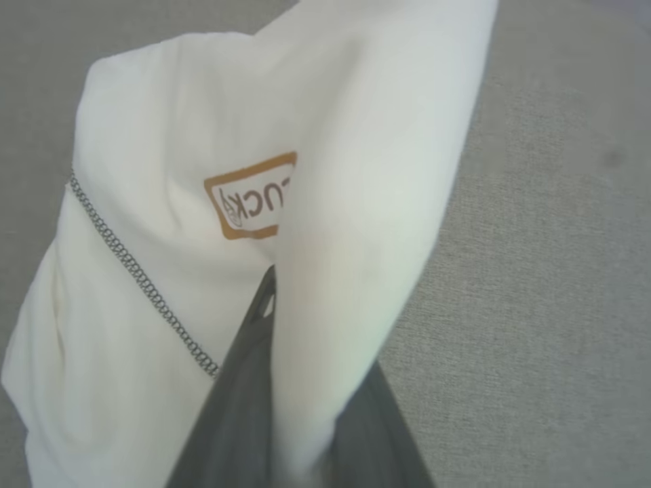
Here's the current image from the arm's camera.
Farther one, the garment located at 159,204 or the surface at 64,155? Answer in a sentence.
The surface at 64,155 is more distant.
Is the surface at 149,124 more distant from the camera than 2 inches?
Yes
Tell me if the surface at 630,313 is nearer to the camera than 16 inches.
Yes
I'm checking: the surface at 603,318 further than 4 inches from the camera?
Yes
The surface at 481,173 is less than 20 inches from camera, true?
Yes
